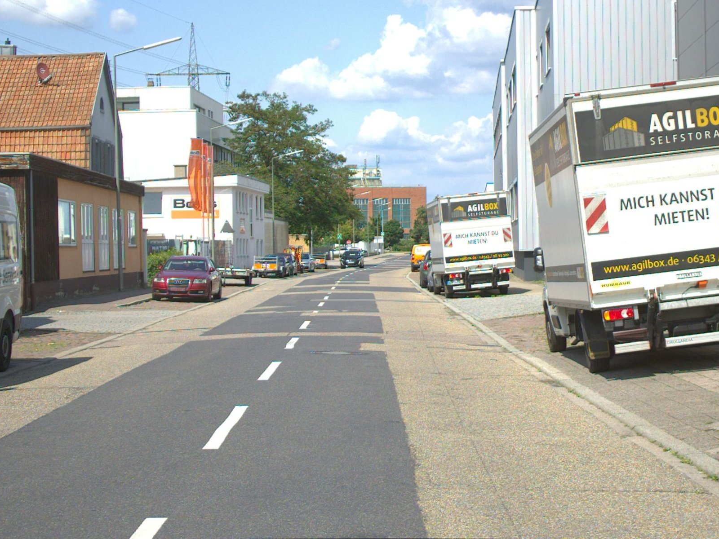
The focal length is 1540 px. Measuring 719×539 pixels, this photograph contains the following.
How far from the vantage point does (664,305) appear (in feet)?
56.5

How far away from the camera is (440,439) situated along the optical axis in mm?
12549

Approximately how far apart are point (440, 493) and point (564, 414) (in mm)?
5216

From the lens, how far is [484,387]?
17269mm

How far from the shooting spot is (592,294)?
17.9 m

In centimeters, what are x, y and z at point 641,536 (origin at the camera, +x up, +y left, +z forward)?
(-143, -151, 828)

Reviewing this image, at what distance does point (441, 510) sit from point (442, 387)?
812 cm

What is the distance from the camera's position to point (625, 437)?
1303 cm

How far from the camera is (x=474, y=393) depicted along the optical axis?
1658cm

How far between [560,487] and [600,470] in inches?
36.8

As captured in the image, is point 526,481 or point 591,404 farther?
point 591,404

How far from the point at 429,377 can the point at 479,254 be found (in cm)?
3033

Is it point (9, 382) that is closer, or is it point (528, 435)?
point (528, 435)

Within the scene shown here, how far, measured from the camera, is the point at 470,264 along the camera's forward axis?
4845 centimetres

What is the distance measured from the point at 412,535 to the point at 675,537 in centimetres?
141

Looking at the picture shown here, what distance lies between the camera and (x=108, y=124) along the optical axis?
6755cm

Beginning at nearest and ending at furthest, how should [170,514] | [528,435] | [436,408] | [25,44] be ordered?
[170,514] → [528,435] → [436,408] → [25,44]

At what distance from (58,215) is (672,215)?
28.1 metres

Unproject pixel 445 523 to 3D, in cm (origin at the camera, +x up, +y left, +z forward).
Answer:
(-141, -48, 862)

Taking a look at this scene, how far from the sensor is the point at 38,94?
67.5 metres

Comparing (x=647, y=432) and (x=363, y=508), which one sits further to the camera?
(x=647, y=432)

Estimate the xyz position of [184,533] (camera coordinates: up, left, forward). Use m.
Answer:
(-1.40, 0.94, 8.22)

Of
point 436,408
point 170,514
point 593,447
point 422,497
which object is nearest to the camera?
point 170,514
